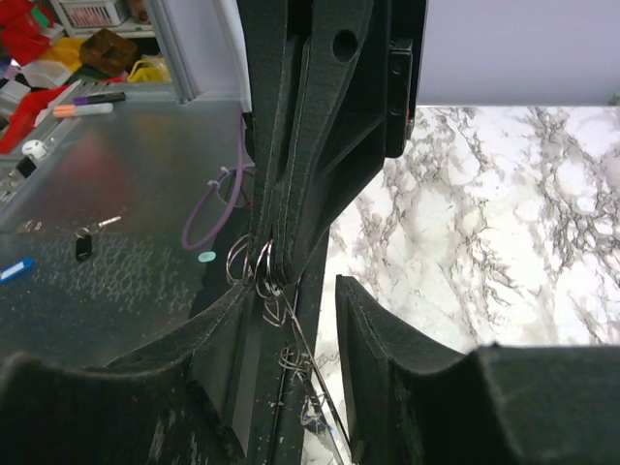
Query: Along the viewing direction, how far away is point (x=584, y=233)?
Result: Estimated at 0.488 m.
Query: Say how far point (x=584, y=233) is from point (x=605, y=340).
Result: Approximately 0.152 m.
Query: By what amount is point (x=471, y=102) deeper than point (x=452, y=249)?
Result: 0.263 m more distance.
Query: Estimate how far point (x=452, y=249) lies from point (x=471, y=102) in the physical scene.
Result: Looks like 0.410 m.
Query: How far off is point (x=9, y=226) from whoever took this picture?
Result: Close to 0.586 m.
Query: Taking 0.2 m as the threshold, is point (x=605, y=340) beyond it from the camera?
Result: yes
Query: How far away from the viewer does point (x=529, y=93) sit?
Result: Close to 0.725 m.
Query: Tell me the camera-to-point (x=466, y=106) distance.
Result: Close to 0.699 m.
